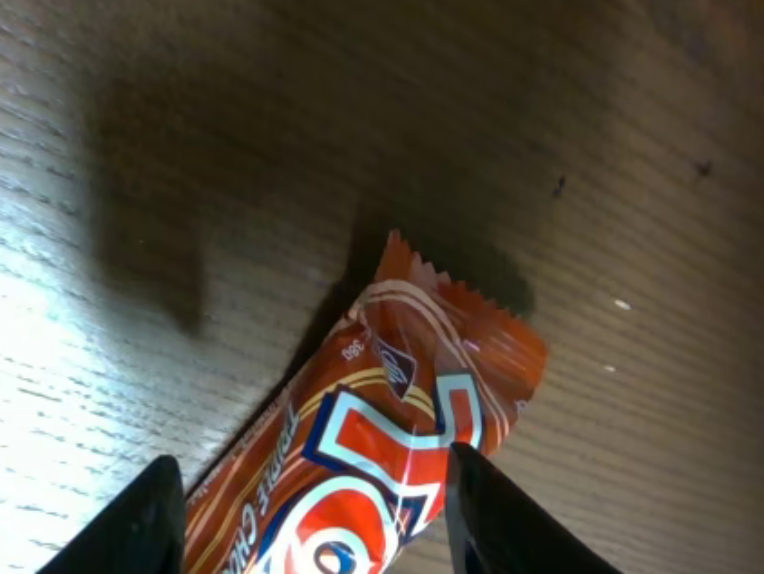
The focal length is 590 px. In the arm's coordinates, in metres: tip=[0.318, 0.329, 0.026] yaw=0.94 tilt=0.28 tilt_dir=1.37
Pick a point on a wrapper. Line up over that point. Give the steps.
Wrapper: pixel (319, 495)
Going straight down, the gripper lands at: (270, 424)
Offset right in the image ≈ 0.006 m
Offset up in the image ≈ -0.009 m
Image right, in the arm's axes = (cos(yaw), sin(yaw)) = (cos(0.94), sin(0.94)) = (0.590, 0.808)
Image up, in the arm's axes = (-sin(yaw), cos(yaw)) = (-0.808, 0.590)
Move = offset right · image right + offset up · image up = 0.006 · (0.590, 0.808) + (-0.009) · (-0.808, 0.590) = (0.011, 0.000) m
Target = tip + move = (0.318, 0.329) + (0.011, 0.000) = (0.329, 0.329) m
Distance to move = √(0.011² + 0.000²) = 0.011 m
Already lined up (within 0.02 m)? 0.011 < 0.02, so yes
